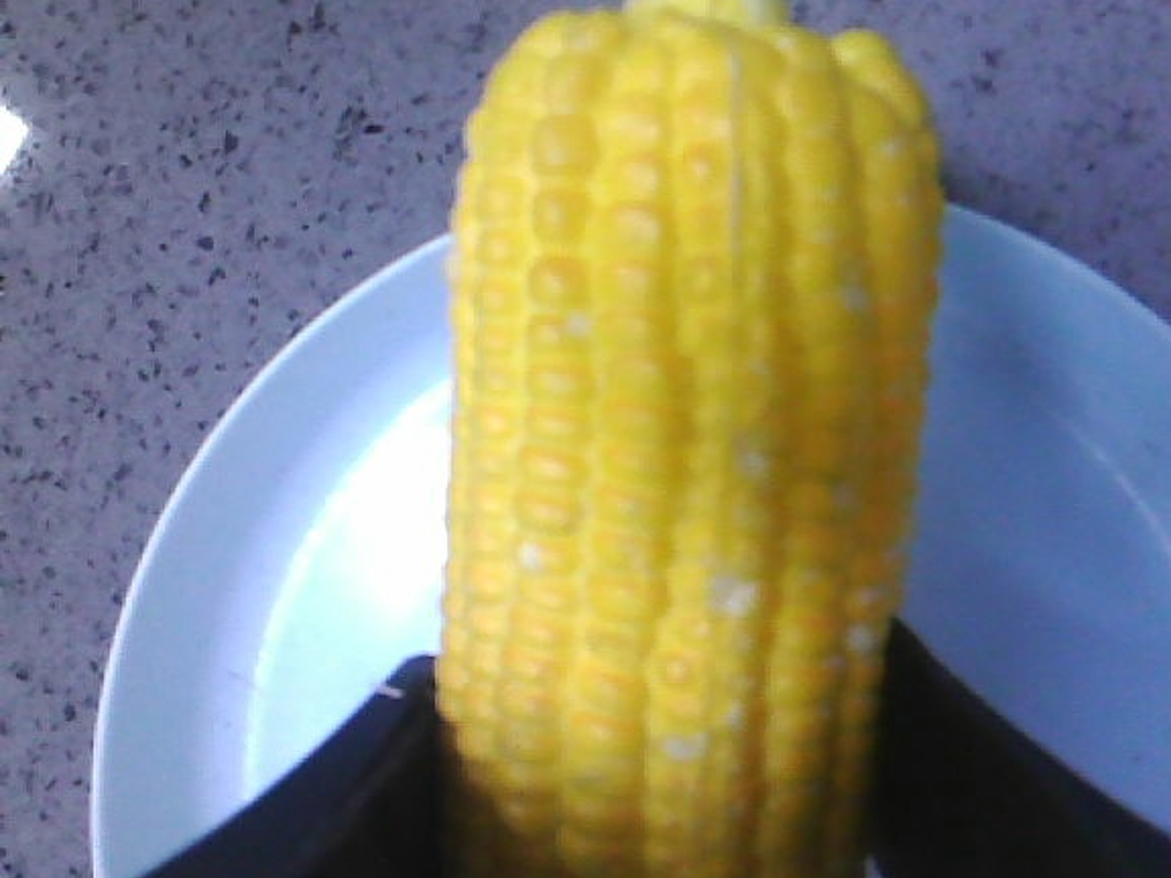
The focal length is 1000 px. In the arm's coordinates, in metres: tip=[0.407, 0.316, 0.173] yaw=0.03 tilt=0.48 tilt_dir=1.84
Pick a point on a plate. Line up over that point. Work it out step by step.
Plate: at (1104, 578)
Going straight down, the gripper lands at: (669, 722)
Offset right in the image ≈ 0.061 m
Offset up in the image ≈ 0.014 m
Image right, in the arm's axes = (cos(yaw), sin(yaw)) = (cos(0.03), sin(0.03)) = (1.000, 0.030)
Image up, in the arm's axes = (-sin(yaw), cos(yaw)) = (-0.030, 1.000)
Move = offset right · image right + offset up · image up = 0.061 · (1.000, 0.030) + 0.014 · (-0.030, 1.000) = (0.061, 0.016) m
Goal = tip + move = (0.407, 0.316) + (0.061, 0.016) = (0.468, 0.332) m
Distance to move = √(0.061² + 0.016²) = 0.063 m
Lined up before the move (within 0.02 m)? 0.063 ≥ 0.02, so no
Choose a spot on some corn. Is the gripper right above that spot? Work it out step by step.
Corn: at (698, 216)
Going straight down, the gripper lands at: (669, 722)
Offset right in the image ≈ 0.008 m
Offset up in the image ≈ 0.050 m
Image right, in the arm's axes = (cos(yaw), sin(yaw)) = (cos(0.03), sin(0.03)) = (1.000, 0.030)
Image up, in the arm's axes = (-sin(yaw), cos(yaw)) = (-0.030, 1.000)
Move = offset right · image right + offset up · image up = 0.008 · (1.000, 0.030) + 0.050 · (-0.030, 1.000) = (0.007, 0.050) m
Goal = tip + move = (0.407, 0.316) + (0.007, 0.050) = (0.414, 0.366) m
Distance to move = √(0.007² + 0.050²) = 0.050 m
Lined up (within 0.02 m)? 0.050 ≥ 0.02, so no
